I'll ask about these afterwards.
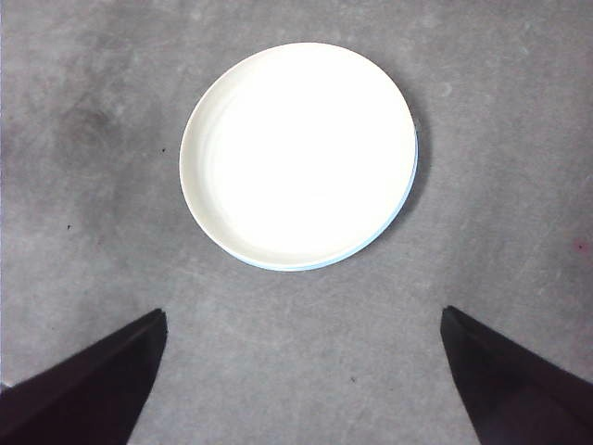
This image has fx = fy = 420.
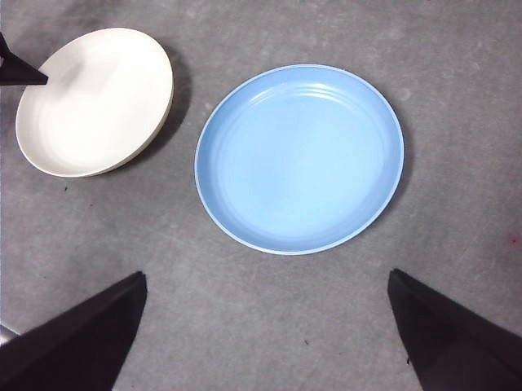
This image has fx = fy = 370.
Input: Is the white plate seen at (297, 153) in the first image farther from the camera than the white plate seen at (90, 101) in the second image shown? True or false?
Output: false
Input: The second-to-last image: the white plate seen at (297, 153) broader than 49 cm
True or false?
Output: false
